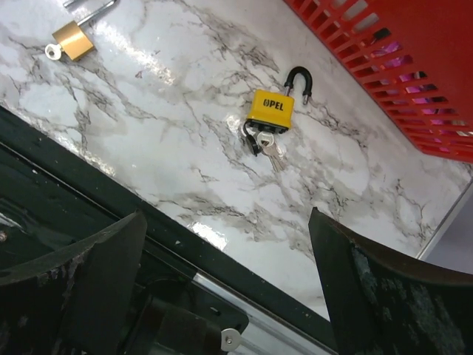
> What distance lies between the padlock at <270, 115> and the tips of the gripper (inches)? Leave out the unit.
7.2
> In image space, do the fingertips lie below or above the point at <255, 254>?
above
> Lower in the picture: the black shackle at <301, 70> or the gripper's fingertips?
the gripper's fingertips
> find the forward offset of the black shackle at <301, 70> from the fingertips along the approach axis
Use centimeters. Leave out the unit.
22.4
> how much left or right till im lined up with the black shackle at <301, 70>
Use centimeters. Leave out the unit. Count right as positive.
7.9
